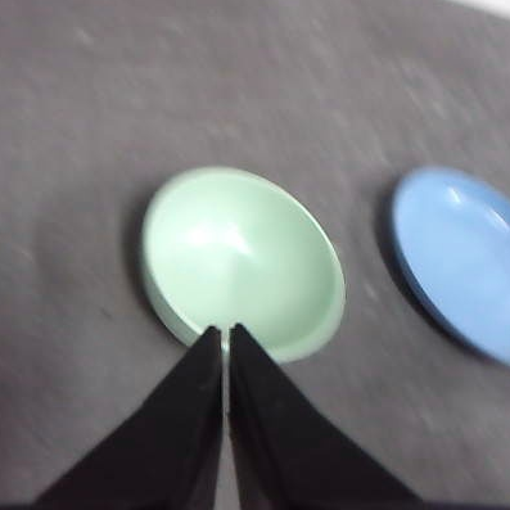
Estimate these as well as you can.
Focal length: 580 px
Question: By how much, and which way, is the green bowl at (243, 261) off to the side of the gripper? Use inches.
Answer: right 0.4 in

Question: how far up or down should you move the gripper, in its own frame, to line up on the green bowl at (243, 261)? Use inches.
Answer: down 4.5 in

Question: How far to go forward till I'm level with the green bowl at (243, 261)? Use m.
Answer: 0.272 m

